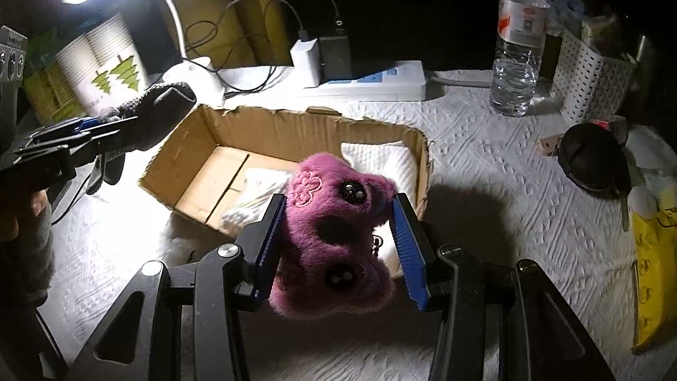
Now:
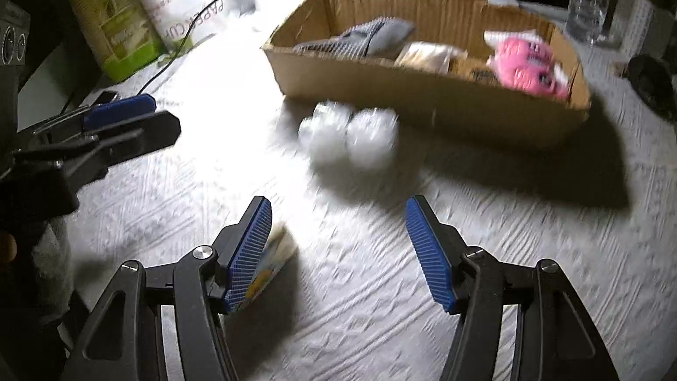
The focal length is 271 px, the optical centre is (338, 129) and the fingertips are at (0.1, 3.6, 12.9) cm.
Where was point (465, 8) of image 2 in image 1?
[318, 125]
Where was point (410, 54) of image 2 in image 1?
[252, 188]
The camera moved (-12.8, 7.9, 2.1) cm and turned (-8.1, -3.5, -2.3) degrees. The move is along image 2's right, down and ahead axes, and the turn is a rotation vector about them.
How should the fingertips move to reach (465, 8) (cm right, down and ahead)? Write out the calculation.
Same point in image 1: (318, 125)
Lens distortion: too large to triangulate
Depth ≈ 22.9 cm
Right of the camera ≈ 12.6 cm
Down from the camera ≈ -12.1 cm
From the fingertips = (right, down, depth) - fingertips = (12.6, -12.1, 22.9) - (0.1, 3.6, 12.9) = (12.5, -15.7, 10.0) cm
If I closed now, would that point be between the fingertips? no
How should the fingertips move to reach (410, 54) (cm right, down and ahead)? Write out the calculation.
Same point in image 1: (252, 188)
Lens distortion: small
With the camera's turn undone = (252, 188) rotated by (8.1, 3.5, 2.3) degrees = (270, 145)
Disparity in x = 270 - 410 = -140 px
Pixels from centre = 270 - 338 = -68 px
Depth = (focal length × move right - pixels from centre × move ahead) / disparity = (271 × (-12.8) - (-68) × 2.1) / (-140) = (-3468.8 - (-142.8)) / (-140) = -3326 / (-140) = 23.8 cm
Right of the camera ≈ 6.7 cm
Down from the camera ≈ -7.0 cm
From the fingertips = (right, down, depth) - fingertips = (6.7, -7.0, 23.8) - (0.1, 3.6, 12.9) = (6.6, -10.6, 10.9) cm
If I closed now, would that point be between the fingertips? no
